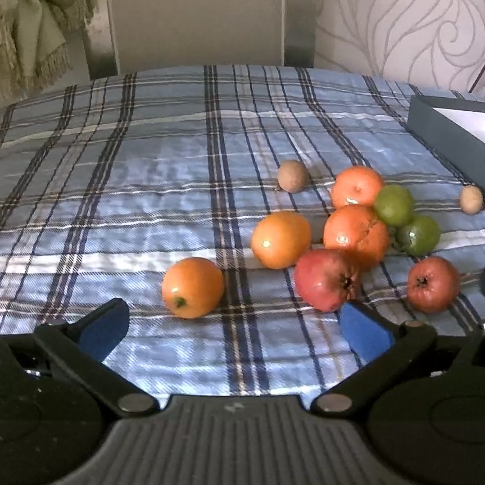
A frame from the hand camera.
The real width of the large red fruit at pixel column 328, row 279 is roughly 34 mm.
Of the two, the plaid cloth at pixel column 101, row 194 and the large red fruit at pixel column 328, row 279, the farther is the plaid cloth.
